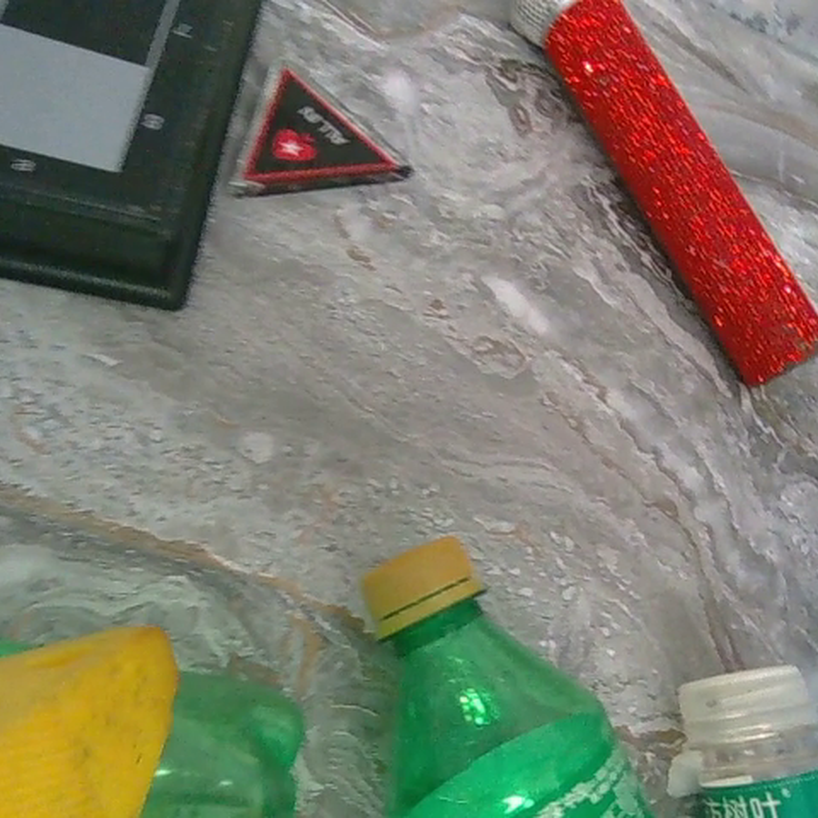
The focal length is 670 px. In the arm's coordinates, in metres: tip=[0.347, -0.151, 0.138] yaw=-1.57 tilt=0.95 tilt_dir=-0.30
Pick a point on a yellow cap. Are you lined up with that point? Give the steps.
Yellow cap: at (413, 587)
Spot straight below the gripper: (348, 694)
Error right in the image ~ 0.007 m
Error up in the image ~ 0.024 m
Image right, in the arm's axes = (cos(yaw), sin(yaw)) = (cos(-1.57), sin(-1.57)) = (0.001, -1.000)
Image up, in the arm's axes = (-sin(yaw), cos(yaw)) = (1.000, 0.001)
Move = error right * image right + error up * image up = 0.007 * (0.001, -1.000) + 0.024 * (1.000, 0.001) = (0.024, -0.007) m
Goal = tip + move = (0.347, -0.151) + (0.024, -0.007) = (0.371, -0.158) m
Length of the move = sqrt(0.024**2 + (-0.007)**2) = 0.025 m
Lined up (within 0.02 m)? 0.025 >= 0.02, so no
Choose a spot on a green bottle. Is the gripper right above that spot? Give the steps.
Green bottle: at (500, 733)
Spot straight below the gripper: (348, 694)
Error right in the image ~ 0.026 m
Error up in the image ~ -0.010 m
Image right, in the arm's axes = (cos(yaw), sin(yaw)) = (cos(-1.57), sin(-1.57)) = (0.001, -1.000)
Image up, in the arm's axes = (-sin(yaw), cos(yaw)) = (1.000, 0.001)
Move = error right * image right + error up * image up = 0.026 * (0.001, -1.000) + (-0.010) * (1.000, 0.001) = (-0.010, -0.026) m
Goal = tip + move = (0.347, -0.151) + (-0.010, -0.026) = (0.337, -0.177) m
Length of the move = sqrt((-0.010)**2 + (-0.026)**2) = 0.028 m
Lined up (within 0.02 m)? 0.028 >= 0.02, so no
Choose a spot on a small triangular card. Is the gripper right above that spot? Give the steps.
Small triangular card: at (304, 145)
Spot straight below the gripper: (348, 694)
Error right in the image ~ -0.037 m
Error up in the image ~ 0.189 m
Image right, in the arm's axes = (cos(yaw), sin(yaw)) = (cos(-1.57), sin(-1.57)) = (0.001, -1.000)
Image up, in the arm's axes = (-sin(yaw), cos(yaw)) = (1.000, 0.001)
Move = error right * image right + error up * image up = -0.037 * (0.001, -1.000) + 0.189 * (1.000, 0.001) = (0.189, 0.037) m
Goal = tip + move = (0.347, -0.151) + (0.189, 0.037) = (0.536, -0.114) m
Length of the move = sqrt(0.189**2 + 0.037**2) = 0.193 m
Lined up (within 0.02 m)? 0.193 >= 0.02, so no
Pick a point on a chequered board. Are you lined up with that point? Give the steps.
Chequered board: at (46, 77)
Spot straight below the gripper: (348, 694)
Error right in the image ~ -0.108 m
Error up in the image ~ 0.156 m
Image right, in the arm's axes = (cos(yaw), sin(yaw)) = (cos(-1.57), sin(-1.57)) = (0.001, -1.000)
Image up, in the arm's axes = (-sin(yaw), cos(yaw)) = (1.000, 0.001)
Move = error right * image right + error up * image up = -0.108 * (0.001, -1.000) + 0.156 * (1.000, 0.001) = (0.156, 0.108) m
Goal = tip + move = (0.347, -0.151) + (0.156, 0.108) = (0.503, -0.043) m
Length of the move = sqrt(0.156**2 + 0.108**2) = 0.190 m
Lined up (within 0.02 m)? 0.190 >= 0.02, so no
